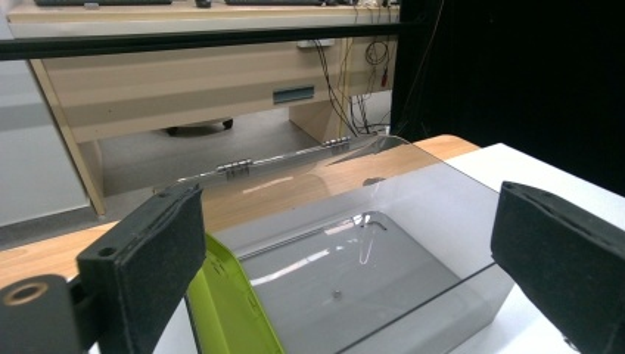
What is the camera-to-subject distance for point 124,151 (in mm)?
1776

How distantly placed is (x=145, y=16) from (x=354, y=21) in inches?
33.17

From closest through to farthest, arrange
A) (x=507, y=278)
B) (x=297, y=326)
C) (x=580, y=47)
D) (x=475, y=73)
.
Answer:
(x=507, y=278)
(x=297, y=326)
(x=580, y=47)
(x=475, y=73)

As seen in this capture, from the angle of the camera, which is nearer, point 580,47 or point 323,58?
point 580,47

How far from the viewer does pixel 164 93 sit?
3.985ft

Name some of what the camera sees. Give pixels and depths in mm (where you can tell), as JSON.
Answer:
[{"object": "box", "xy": [413, 221], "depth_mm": 347}, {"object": "case", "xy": [229, 303]}]

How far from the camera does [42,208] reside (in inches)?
46.28

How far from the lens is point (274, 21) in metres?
1.25

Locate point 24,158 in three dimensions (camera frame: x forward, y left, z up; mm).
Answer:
(1065, 970, 61)

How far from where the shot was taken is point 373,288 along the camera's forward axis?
0.28 m

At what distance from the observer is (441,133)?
1.57 m

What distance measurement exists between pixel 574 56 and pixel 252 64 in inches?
44.60

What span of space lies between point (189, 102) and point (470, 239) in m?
1.24

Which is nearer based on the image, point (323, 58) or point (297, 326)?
point (297, 326)

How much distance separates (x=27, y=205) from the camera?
1.15 metres

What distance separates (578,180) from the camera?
0.45m

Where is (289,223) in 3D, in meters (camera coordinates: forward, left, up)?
(0.338, 0.025, -0.049)

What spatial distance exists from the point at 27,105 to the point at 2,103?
0.06 m
